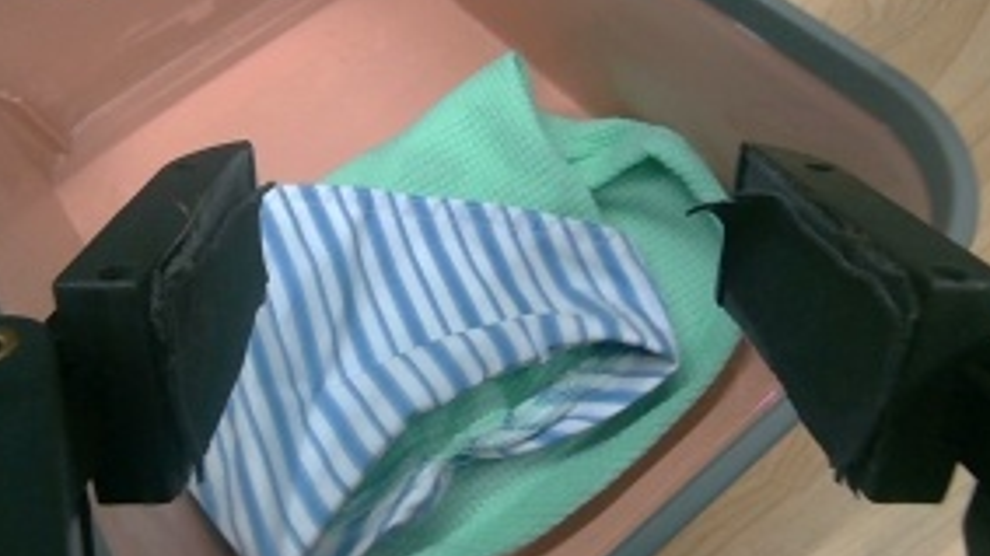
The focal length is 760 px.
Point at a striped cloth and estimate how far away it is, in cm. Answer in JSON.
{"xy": [460, 337], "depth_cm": 20.5}
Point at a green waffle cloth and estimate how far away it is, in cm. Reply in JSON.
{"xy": [610, 173], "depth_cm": 24.3}
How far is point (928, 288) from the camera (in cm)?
7.2
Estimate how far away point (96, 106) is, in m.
0.310
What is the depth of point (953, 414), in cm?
7.5
